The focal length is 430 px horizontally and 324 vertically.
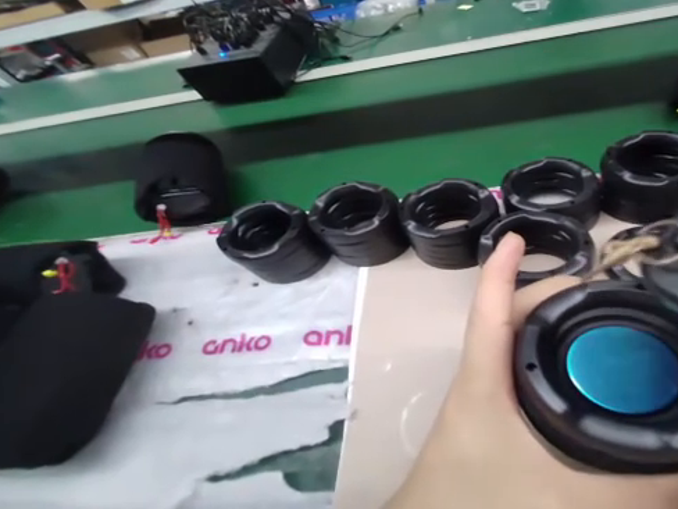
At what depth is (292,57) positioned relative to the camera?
704 mm

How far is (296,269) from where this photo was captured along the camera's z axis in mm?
416

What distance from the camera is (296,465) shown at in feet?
1.084

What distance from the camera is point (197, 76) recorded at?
71.9 cm

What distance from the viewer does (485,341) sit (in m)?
0.168
